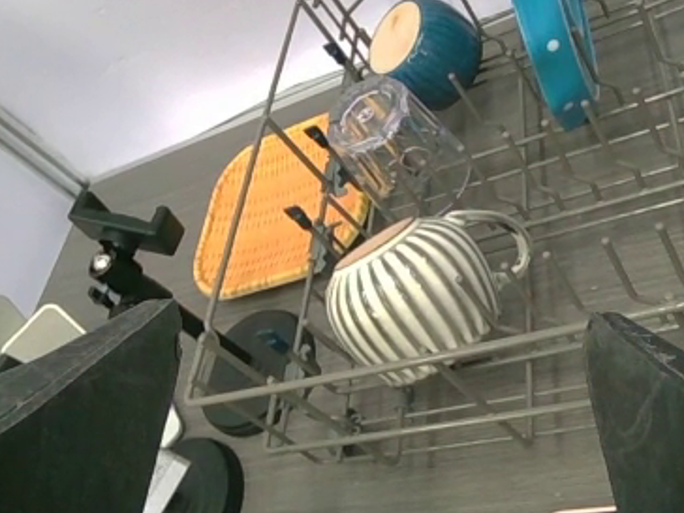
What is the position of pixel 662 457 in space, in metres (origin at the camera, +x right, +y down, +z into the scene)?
(0.047, 0.030, 0.105)

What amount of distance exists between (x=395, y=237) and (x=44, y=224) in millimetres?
757

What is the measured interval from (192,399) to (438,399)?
185 mm

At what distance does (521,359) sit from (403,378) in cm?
9.9

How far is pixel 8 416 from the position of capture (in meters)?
0.092

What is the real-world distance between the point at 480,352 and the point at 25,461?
0.283 meters

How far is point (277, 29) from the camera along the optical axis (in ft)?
2.652

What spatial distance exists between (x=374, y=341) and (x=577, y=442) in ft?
0.464

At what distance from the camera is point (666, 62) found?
1.709 feet

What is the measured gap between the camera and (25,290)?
0.988m

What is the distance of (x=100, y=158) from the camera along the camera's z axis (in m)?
1.041

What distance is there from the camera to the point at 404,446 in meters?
0.504

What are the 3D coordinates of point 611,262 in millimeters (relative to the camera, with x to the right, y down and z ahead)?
(183, 4, 488)

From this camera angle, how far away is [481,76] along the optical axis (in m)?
0.659

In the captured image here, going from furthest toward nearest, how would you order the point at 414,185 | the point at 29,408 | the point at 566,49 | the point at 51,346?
the point at 51,346
the point at 414,185
the point at 566,49
the point at 29,408

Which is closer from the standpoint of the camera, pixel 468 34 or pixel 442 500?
pixel 442 500

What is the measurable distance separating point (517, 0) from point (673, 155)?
16.3 cm

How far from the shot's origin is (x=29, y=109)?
981 mm

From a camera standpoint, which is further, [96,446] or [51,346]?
[51,346]

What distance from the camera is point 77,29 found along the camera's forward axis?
85.2 centimetres

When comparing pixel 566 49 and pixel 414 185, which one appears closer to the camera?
pixel 566 49

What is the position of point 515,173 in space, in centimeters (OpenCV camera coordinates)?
(13.8, -6.5, 57.3)

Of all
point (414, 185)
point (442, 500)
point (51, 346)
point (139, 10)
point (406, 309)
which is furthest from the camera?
point (139, 10)
